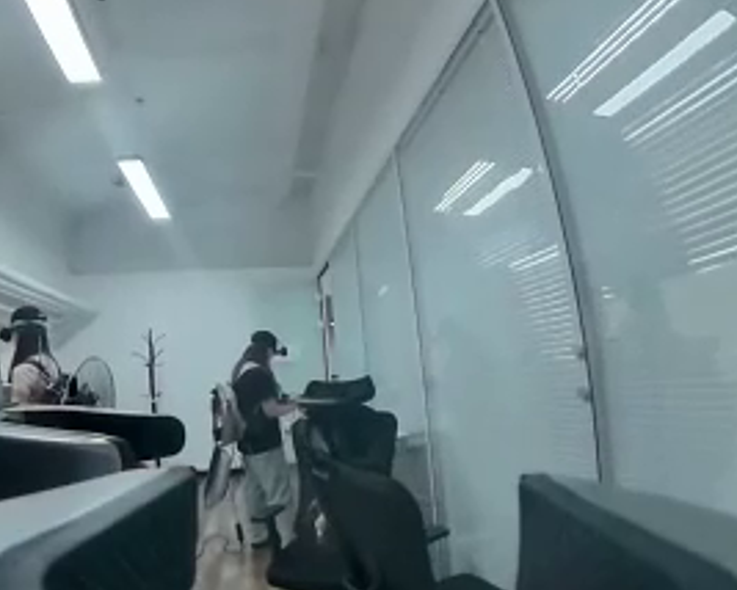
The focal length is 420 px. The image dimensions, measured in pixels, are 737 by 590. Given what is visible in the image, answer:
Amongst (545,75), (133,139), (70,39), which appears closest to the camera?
(545,75)

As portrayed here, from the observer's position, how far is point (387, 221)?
2395 millimetres

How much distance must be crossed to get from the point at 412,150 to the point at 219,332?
3.11 meters

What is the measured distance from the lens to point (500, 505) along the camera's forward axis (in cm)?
128.7

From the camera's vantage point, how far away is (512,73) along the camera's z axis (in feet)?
3.83

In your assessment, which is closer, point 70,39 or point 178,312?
point 70,39

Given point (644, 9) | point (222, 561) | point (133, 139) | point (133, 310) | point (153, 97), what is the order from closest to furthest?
1. point (644, 9)
2. point (222, 561)
3. point (153, 97)
4. point (133, 139)
5. point (133, 310)

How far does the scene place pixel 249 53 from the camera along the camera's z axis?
2622 millimetres

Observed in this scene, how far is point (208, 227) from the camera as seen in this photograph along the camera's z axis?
4516 millimetres

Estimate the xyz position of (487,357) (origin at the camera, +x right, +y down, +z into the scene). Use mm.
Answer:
(408, 215, 1408)

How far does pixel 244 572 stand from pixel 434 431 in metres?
1.50

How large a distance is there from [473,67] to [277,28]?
1.75 meters

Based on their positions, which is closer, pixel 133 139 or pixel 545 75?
pixel 545 75

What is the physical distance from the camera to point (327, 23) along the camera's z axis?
8.186 ft

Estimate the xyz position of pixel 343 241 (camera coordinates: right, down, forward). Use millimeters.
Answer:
(-211, -462, 3536)

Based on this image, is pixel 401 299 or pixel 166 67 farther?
pixel 166 67

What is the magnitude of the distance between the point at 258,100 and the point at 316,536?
10.195 feet

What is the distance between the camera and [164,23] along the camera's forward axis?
2.17 m

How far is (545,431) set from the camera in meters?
1.10

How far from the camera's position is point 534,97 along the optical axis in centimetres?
109.5

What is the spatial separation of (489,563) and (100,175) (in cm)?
435.6

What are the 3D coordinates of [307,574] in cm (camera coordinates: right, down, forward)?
(-20.1, 98.4, 130.5)

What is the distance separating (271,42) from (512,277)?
241.9cm
